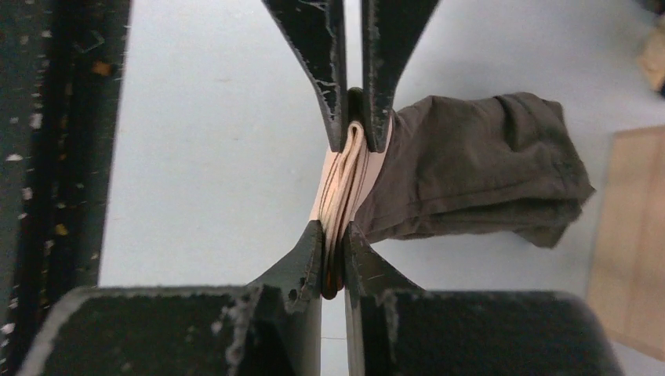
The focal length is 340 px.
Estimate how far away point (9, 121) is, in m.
0.163
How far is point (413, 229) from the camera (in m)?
0.207
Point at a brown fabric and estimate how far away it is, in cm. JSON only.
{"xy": [483, 174], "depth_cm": 20.7}
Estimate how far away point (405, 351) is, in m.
0.031
